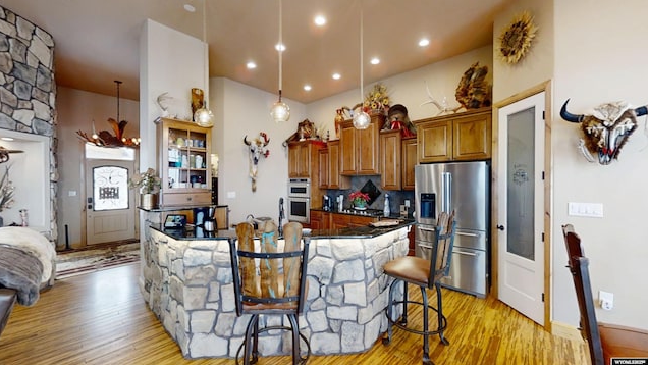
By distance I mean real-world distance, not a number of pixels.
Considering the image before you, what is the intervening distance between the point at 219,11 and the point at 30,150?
3.45 m

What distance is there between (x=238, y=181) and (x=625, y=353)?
5344 millimetres

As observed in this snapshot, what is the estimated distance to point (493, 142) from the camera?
3399 mm

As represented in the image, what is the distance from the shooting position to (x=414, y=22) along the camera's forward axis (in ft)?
11.5

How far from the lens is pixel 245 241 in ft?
5.46

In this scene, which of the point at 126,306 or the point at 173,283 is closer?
the point at 173,283

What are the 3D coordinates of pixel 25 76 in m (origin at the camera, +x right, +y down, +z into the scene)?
(-4.06, -1.44, 3.68)

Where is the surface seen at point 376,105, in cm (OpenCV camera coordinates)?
(101, -149, 525)

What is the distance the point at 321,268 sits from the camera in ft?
7.64

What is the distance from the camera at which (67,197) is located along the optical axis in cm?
613

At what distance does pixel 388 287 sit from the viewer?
8.78ft

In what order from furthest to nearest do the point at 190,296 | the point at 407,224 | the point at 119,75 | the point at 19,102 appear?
the point at 119,75
the point at 19,102
the point at 407,224
the point at 190,296

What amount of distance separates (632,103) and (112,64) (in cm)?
705

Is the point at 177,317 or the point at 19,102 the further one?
the point at 19,102

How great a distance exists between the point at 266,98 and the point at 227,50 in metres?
1.82

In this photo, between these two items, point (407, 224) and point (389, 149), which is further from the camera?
point (389, 149)

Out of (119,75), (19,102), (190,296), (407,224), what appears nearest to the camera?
(190,296)

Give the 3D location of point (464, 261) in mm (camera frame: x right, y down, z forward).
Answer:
(1863, 1050, 3621)

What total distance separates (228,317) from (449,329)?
2.13 meters

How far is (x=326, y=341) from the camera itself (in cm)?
230

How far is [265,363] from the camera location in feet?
7.09

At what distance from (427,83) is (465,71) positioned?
647 millimetres

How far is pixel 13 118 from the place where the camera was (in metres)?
3.53
